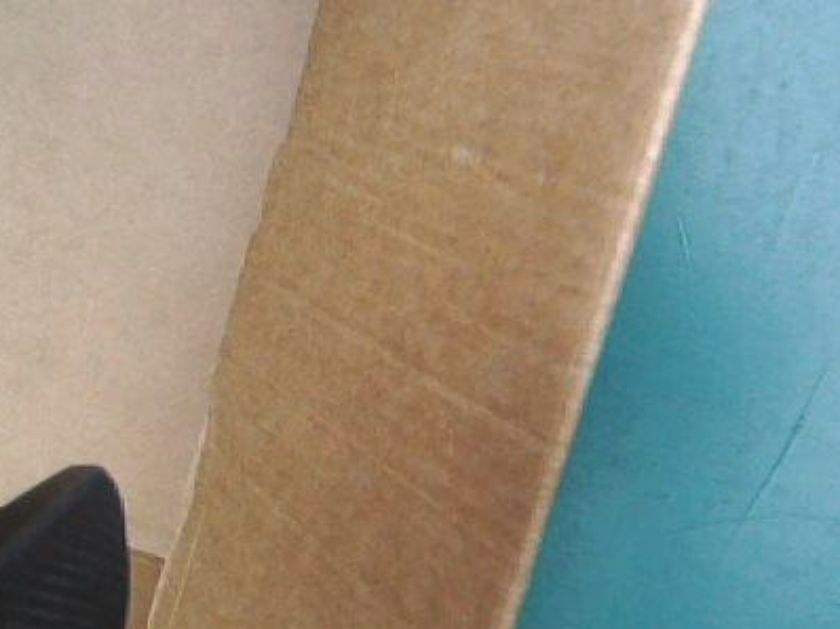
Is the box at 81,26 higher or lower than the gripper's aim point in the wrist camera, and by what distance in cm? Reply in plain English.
That's 3.7 centimetres up, gripper frame.
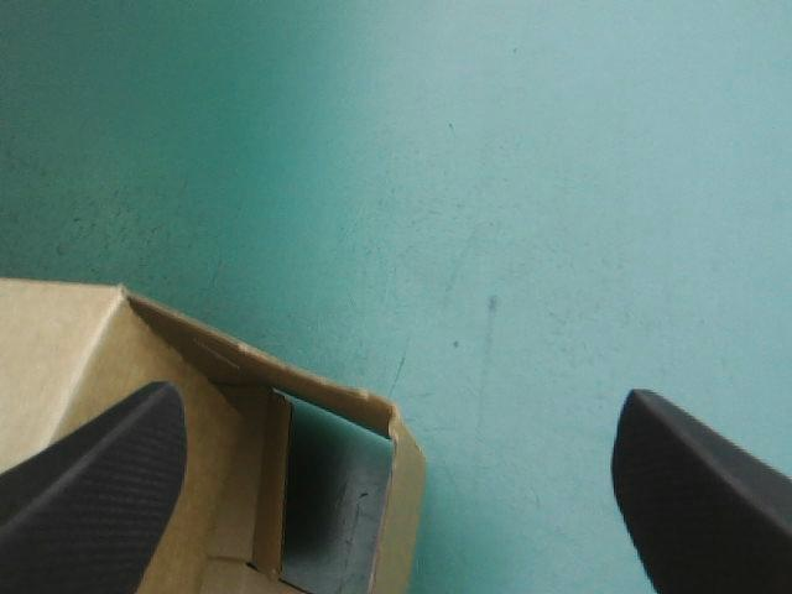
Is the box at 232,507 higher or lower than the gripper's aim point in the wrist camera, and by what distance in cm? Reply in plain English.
That's 18.5 centimetres down, gripper frame.
